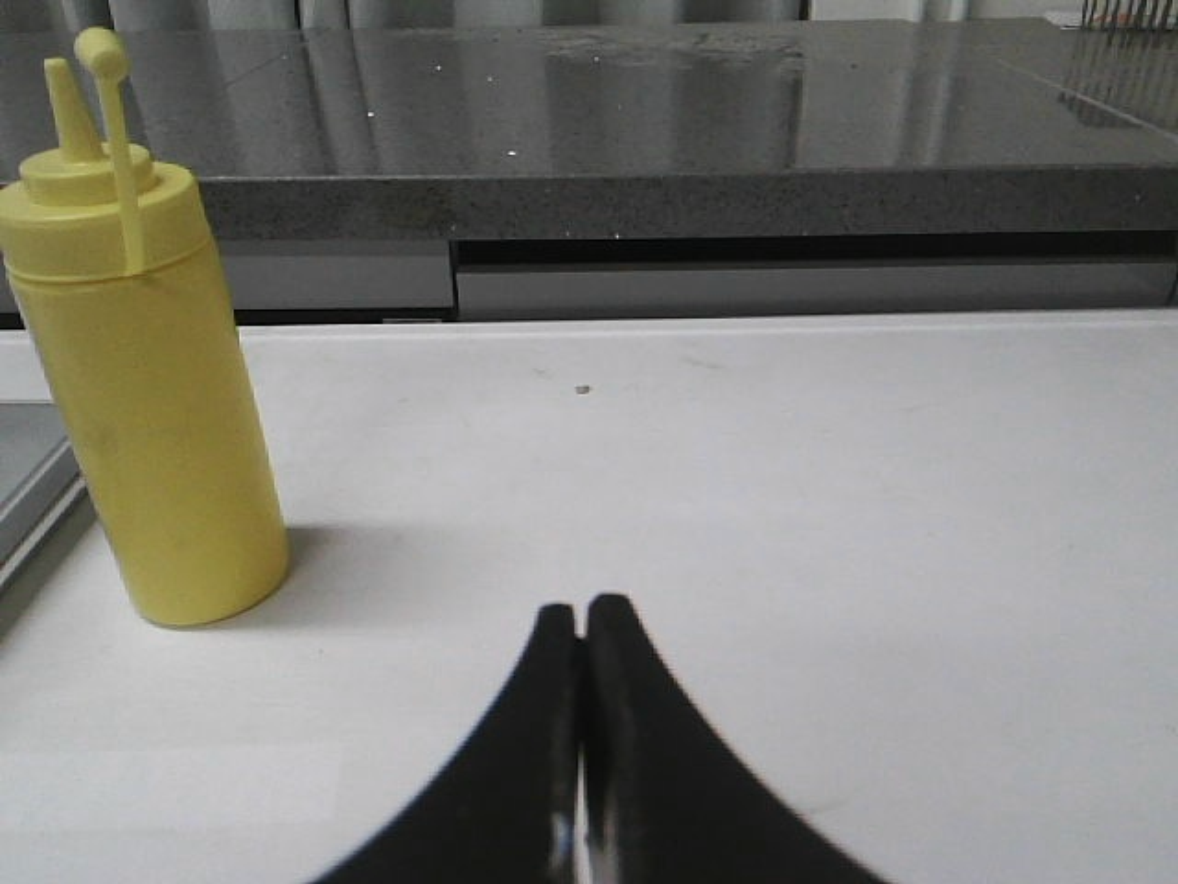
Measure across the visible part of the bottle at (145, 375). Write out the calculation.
Physical size ≈ 19.9 cm
Edge pixels: (51, 60), (218, 617)
Size in pixels = √((218 − 51)² + (617 − 60)²) = 581 px
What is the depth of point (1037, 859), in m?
0.26
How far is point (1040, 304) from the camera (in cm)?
58.7
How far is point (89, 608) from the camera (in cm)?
36.0
